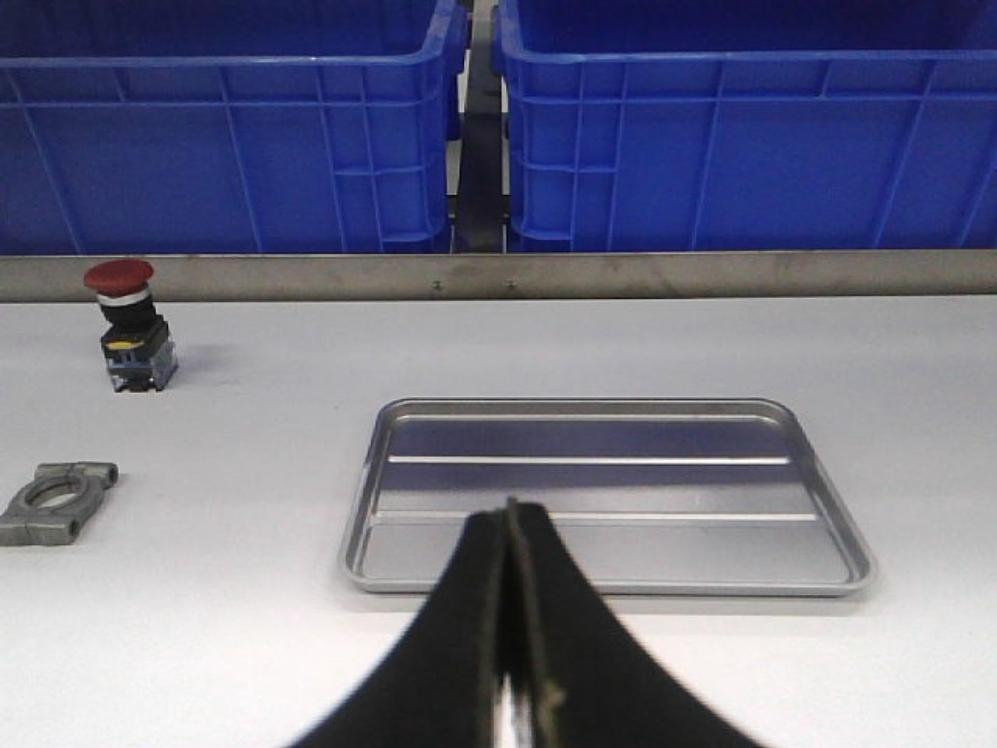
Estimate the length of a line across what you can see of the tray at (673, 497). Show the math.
Physical size ≈ 23.8 cm
Edge pixels: (359, 494), (839, 498)
Size in the image = sqrt((839 - 359)^2 + (498 - 494)^2) = 480 px
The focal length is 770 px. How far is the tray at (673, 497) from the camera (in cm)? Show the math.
Distance from the camera = focal length * physical size / size in the image = 770 * 23.8 / 480 = 38.2 cm
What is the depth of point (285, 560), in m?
0.36
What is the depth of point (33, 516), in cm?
36.8
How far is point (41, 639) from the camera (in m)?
0.32
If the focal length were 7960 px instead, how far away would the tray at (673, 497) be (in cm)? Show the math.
Distance from the camera = focal length * physical size / size in the image = 7960 * 23.8 / 480 = 394.7 cm
